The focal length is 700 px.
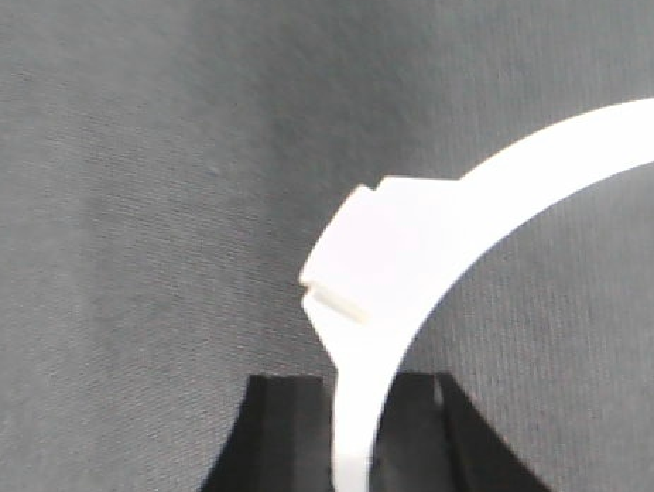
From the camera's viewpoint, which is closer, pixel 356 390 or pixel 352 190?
pixel 356 390

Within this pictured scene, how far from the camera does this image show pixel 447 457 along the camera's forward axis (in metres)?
0.095

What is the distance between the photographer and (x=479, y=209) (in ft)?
0.327

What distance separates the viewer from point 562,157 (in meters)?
0.100

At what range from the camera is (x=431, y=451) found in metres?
0.097

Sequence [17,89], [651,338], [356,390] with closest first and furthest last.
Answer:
[356,390] < [651,338] < [17,89]

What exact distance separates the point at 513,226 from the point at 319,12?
0.575 ft

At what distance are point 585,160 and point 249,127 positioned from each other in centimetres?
16.8

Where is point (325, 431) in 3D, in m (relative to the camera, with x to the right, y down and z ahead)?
(0.000, 0.027, 0.100)

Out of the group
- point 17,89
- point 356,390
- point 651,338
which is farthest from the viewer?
point 17,89

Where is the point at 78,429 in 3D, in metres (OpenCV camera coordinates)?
(-0.088, 0.065, 0.253)

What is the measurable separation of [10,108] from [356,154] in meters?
0.128

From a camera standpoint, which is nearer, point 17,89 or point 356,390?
point 356,390

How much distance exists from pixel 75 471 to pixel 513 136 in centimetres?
19.5

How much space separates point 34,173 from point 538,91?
18.3 cm

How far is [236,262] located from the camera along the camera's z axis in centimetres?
25.0

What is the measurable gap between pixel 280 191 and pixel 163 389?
0.082 meters

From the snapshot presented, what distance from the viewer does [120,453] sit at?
25.1 cm

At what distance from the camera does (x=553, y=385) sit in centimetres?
24.1

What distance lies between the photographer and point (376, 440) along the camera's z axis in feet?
0.325

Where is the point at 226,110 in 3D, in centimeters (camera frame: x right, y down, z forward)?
(-3.6, -4.9, 25.2)

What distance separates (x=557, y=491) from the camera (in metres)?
0.239
